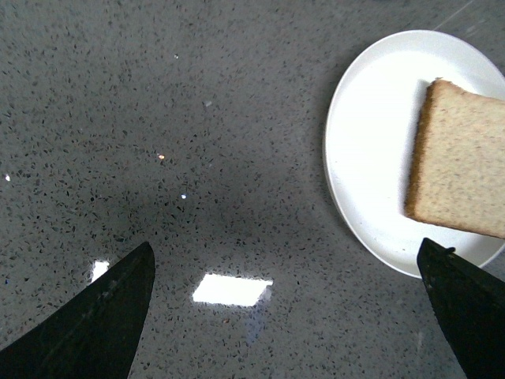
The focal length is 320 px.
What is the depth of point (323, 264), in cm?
22.2
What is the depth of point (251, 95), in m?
0.22
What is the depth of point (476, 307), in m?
0.08
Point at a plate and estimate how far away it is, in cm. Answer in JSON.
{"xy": [377, 99], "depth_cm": 24.4}
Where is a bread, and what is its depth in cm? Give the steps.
Position in the image: (456, 181)
Endpoints: (453, 227), (475, 94)
Span in pixels = sqrt((475 - 453)^2 + (227 - 94)^2) = 135 px
Actual span: about 10.5 cm
Distance from the camera = focal length * actual span / span in pixels = 320 * 10.5 / 135 = 24.9 cm
